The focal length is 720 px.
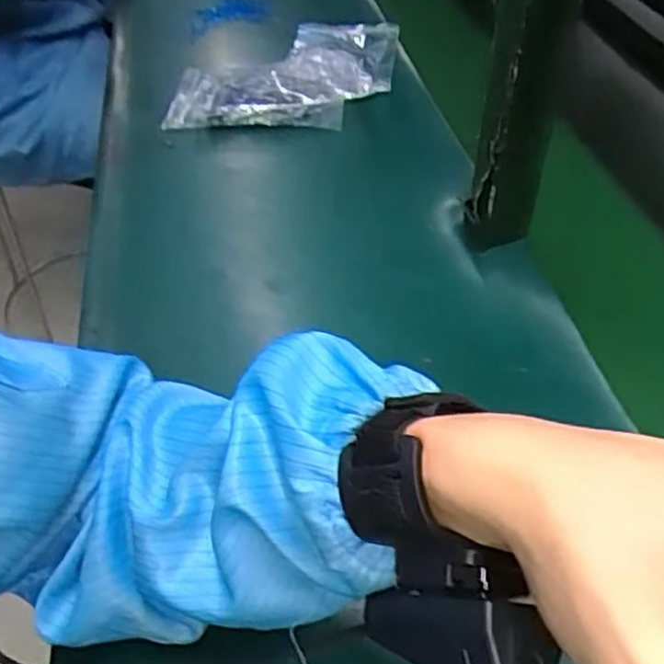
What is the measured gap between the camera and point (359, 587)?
0.839 ft

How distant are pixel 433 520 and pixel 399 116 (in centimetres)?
62.9

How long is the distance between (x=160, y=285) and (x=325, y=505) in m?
0.47

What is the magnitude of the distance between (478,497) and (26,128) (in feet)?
3.88

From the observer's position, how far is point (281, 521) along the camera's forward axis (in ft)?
0.87

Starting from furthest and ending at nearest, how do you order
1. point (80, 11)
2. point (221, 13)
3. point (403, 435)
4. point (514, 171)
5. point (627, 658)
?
point (80, 11) → point (221, 13) → point (514, 171) → point (403, 435) → point (627, 658)

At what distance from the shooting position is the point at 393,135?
0.74 metres

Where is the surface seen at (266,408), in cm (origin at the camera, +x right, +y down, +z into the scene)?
(-2.5, 2.9, 27.2)

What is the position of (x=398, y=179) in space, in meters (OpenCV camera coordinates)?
(0.064, -0.145, 0.680)

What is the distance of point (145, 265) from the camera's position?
686 millimetres

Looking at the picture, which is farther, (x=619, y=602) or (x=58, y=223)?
(x=58, y=223)

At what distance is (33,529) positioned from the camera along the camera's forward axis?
305mm

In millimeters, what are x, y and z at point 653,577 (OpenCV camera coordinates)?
(72, 55, 160)

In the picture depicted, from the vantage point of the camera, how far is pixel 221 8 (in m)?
1.05

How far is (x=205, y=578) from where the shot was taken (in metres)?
0.28

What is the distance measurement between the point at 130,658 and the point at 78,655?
25mm

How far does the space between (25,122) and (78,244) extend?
50.9cm

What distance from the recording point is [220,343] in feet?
2.15

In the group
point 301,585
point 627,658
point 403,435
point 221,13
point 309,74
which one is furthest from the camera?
point 221,13

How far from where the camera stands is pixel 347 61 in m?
0.82

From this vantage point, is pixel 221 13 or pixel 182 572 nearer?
pixel 182 572

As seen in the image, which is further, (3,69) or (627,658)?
(3,69)

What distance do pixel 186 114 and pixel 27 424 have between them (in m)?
0.59
